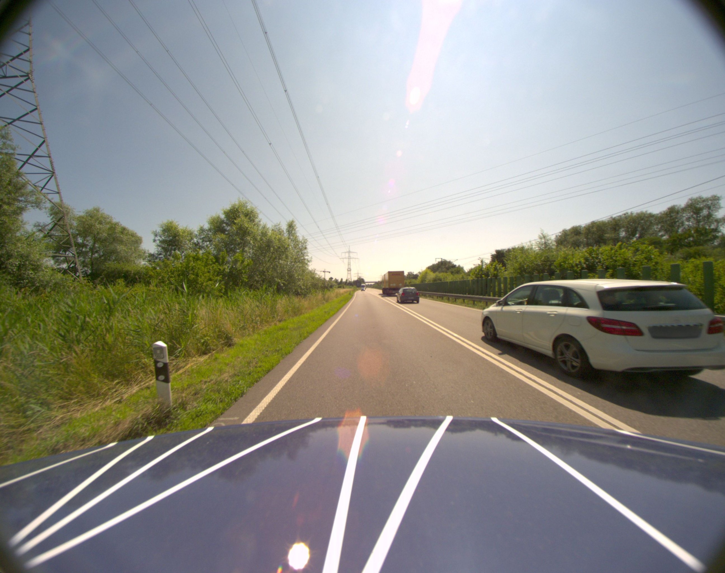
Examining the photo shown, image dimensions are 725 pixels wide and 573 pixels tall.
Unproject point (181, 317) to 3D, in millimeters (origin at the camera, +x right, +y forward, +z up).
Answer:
(-4083, 5713, -620)

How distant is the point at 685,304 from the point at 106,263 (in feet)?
156

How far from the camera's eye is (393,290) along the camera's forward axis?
39.3 meters

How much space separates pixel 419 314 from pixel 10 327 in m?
13.6

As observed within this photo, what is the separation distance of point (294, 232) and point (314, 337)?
663 inches

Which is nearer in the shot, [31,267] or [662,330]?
[662,330]

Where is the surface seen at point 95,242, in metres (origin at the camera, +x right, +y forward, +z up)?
(-34.07, 32.32, 5.95)

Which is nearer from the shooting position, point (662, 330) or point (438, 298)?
point (662, 330)

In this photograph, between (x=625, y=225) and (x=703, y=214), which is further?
(x=625, y=225)

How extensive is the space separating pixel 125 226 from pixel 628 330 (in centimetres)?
4657

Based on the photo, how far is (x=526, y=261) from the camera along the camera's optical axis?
1656 cm

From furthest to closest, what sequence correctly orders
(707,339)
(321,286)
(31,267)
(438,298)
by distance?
(438,298) → (321,286) → (31,267) → (707,339)

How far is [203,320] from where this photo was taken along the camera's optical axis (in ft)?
21.9

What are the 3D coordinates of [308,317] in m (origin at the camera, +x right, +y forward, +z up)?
(-2.97, 13.76, -1.51)

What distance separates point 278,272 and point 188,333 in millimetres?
14626

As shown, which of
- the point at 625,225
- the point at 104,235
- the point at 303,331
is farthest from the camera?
the point at 625,225

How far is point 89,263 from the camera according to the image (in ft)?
102

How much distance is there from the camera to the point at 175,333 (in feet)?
17.7

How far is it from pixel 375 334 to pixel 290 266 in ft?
52.2

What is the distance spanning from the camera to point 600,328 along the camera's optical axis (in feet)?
11.6

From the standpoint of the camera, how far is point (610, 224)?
50018 millimetres

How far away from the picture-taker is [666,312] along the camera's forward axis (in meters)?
2.81

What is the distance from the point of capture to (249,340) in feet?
27.7
